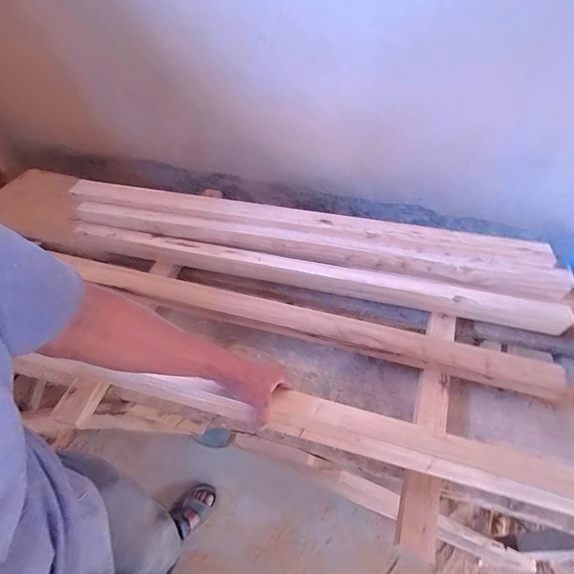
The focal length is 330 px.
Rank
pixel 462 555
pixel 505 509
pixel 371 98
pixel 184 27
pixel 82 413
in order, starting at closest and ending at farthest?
pixel 505 509 → pixel 82 413 → pixel 371 98 → pixel 184 27 → pixel 462 555

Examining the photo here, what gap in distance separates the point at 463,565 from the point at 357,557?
324mm

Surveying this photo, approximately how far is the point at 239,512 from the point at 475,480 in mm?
901

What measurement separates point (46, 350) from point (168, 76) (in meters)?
0.984

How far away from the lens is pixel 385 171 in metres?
0.951

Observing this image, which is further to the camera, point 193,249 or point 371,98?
point 193,249

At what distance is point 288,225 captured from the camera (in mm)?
803

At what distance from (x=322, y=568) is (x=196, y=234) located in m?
1.100

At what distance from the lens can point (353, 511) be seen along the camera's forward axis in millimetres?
1098

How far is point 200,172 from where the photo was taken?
1182 millimetres

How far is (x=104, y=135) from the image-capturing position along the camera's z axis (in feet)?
3.789

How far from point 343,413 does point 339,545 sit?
827mm

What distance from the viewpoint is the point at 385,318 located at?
2.709 ft

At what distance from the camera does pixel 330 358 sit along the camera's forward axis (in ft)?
2.379

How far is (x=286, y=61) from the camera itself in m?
0.827

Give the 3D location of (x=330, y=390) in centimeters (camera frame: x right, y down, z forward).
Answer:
(9.1, 21.7, 68.4)

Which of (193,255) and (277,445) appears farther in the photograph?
(193,255)

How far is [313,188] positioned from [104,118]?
0.750 metres

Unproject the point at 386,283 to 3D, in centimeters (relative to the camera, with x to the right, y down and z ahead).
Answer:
(22.7, -0.7, 74.5)

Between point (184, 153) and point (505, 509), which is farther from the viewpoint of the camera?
point (184, 153)

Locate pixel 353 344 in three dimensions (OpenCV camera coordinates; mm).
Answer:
(138, 119, 678)

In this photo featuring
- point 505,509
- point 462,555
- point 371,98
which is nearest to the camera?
point 505,509

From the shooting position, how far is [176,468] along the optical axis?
118.2 centimetres
